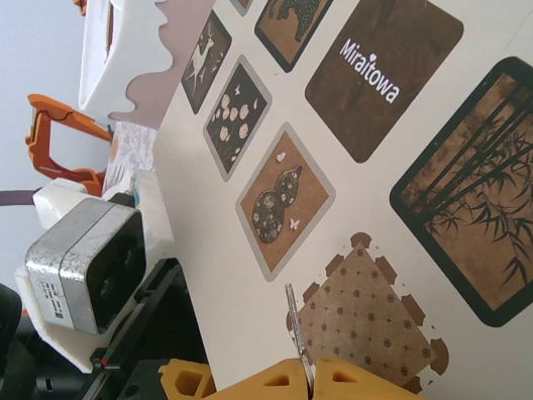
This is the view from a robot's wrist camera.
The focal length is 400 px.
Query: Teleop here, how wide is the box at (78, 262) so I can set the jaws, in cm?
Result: ~4.7 cm
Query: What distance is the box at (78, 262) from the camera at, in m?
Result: ~0.138 m
